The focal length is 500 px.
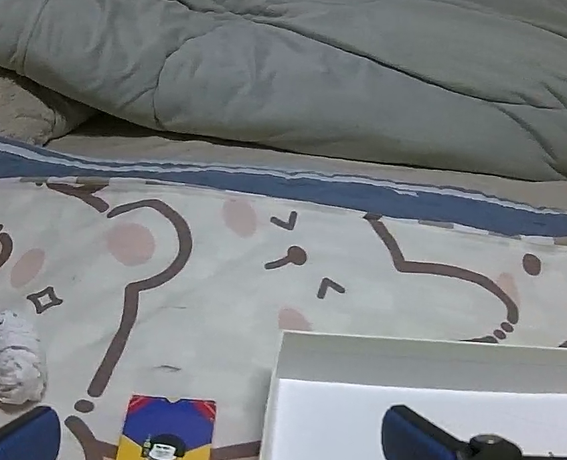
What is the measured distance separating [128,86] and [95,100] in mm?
52

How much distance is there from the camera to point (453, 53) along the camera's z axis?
645 mm

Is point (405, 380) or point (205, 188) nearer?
point (405, 380)

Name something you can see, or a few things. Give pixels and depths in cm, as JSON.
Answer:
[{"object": "white tray", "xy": [462, 352], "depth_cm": 33.6}, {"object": "white knitted roll", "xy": [19, 357], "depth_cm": 30.5}, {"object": "rumpled grey duvet", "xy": [282, 43], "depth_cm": 65.9}]

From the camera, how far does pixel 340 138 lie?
2.081 feet

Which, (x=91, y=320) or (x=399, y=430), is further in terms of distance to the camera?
(x=91, y=320)

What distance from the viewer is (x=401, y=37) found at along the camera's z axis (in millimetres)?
655

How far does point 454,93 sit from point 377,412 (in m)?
0.468

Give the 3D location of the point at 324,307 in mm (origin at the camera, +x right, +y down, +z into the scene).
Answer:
(35, 64, 416)

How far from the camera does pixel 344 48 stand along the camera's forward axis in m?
0.654

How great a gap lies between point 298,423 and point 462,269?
0.757ft

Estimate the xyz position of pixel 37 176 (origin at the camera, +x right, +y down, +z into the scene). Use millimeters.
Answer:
(-286, -69, 534)

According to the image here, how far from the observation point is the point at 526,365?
1.116 feet

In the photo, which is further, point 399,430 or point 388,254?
point 388,254

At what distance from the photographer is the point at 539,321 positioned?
1.388 feet

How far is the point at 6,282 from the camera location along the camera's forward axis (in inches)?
16.08

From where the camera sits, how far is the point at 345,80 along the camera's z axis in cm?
63.5

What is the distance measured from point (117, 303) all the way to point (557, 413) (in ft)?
1.232
